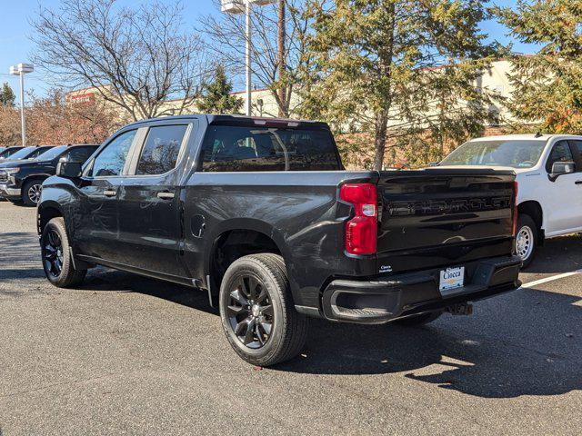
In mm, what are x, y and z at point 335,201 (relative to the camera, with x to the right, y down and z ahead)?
(282, -107, 3686)

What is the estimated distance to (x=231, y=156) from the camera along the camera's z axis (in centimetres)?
510

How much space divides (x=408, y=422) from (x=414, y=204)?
4.49 ft

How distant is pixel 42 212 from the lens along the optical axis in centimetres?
704

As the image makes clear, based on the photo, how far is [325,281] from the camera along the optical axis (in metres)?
3.77

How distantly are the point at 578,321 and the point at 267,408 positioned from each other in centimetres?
350

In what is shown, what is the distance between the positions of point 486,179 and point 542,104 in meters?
9.70

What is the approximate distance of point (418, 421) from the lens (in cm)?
341

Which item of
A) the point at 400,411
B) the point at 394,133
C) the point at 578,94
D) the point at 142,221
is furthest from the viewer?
the point at 394,133

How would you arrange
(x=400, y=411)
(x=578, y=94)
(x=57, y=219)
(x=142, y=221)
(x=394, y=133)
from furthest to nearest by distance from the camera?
(x=394, y=133) > (x=578, y=94) > (x=57, y=219) > (x=142, y=221) > (x=400, y=411)

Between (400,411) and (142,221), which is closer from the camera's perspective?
(400,411)

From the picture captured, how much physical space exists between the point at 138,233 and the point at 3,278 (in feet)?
9.48

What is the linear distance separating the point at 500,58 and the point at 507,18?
107 centimetres

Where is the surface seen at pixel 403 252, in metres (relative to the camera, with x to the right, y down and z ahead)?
(0.74, 0.23, 3.80)

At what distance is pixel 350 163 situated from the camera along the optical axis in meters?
15.5

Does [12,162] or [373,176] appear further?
[12,162]

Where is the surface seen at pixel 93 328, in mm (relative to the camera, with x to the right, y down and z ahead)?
(-1767, 987, 5156)

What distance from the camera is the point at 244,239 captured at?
4.55m

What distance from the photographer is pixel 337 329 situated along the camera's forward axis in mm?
5250

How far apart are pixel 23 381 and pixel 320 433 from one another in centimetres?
211

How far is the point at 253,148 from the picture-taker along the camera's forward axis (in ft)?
17.2

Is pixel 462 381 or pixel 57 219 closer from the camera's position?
pixel 462 381

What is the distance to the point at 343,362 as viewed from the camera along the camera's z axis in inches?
173
